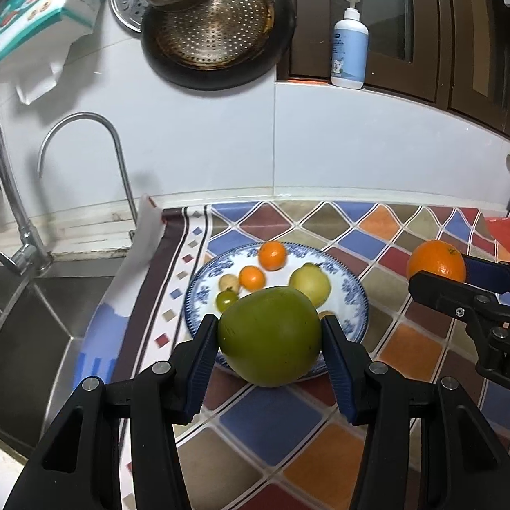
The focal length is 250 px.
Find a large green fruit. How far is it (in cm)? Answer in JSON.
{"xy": [268, 333], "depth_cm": 10.4}
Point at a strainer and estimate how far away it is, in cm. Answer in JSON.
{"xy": [221, 44], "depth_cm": 24.3}
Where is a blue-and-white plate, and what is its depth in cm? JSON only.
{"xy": [348, 300], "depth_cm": 29.2}
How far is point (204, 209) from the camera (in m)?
0.410
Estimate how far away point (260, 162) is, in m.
0.403
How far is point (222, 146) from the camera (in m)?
0.378
